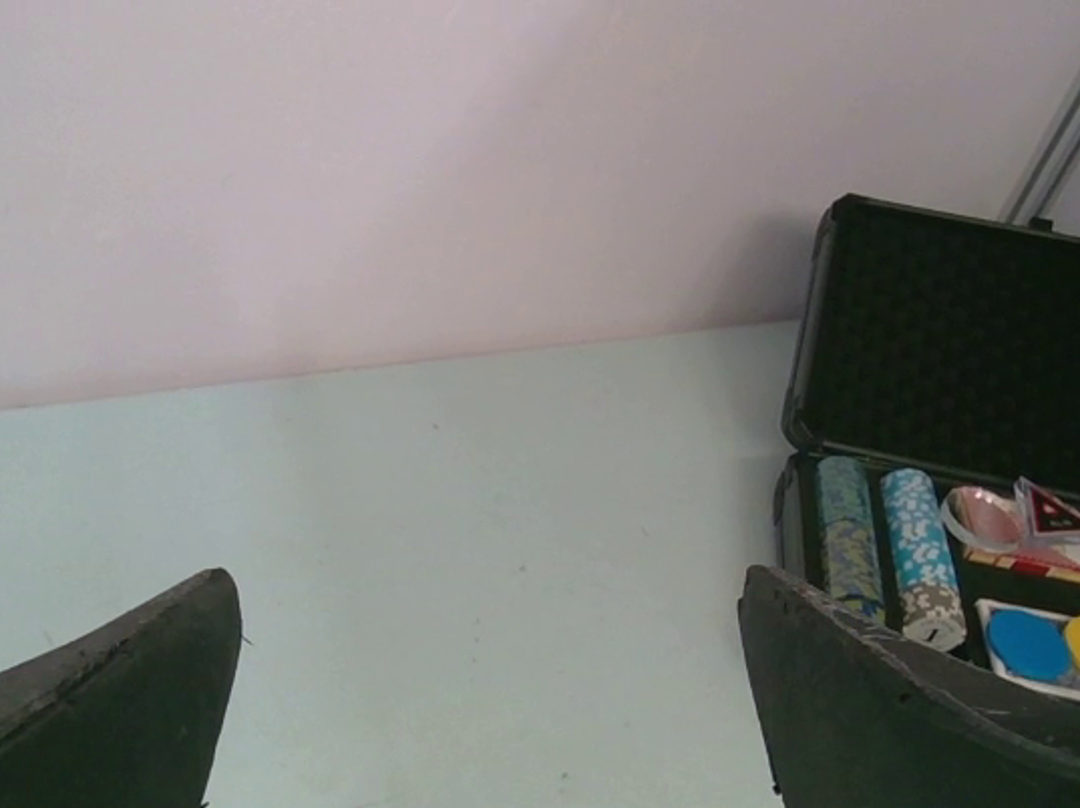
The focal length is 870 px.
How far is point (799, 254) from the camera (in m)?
0.833
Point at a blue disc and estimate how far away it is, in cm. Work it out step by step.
Pixel: (1028, 644)
Edges: (988, 632), (1070, 659)
Apparent span = √((1070 - 988)² + (659 - 632)²) = 86 px
True span ≈ 5.1 cm
Depth = focal length × true span / apparent span = 870 × 5.1 / 86 = 51.6 cm
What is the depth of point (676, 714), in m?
0.556
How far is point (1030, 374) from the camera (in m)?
0.667
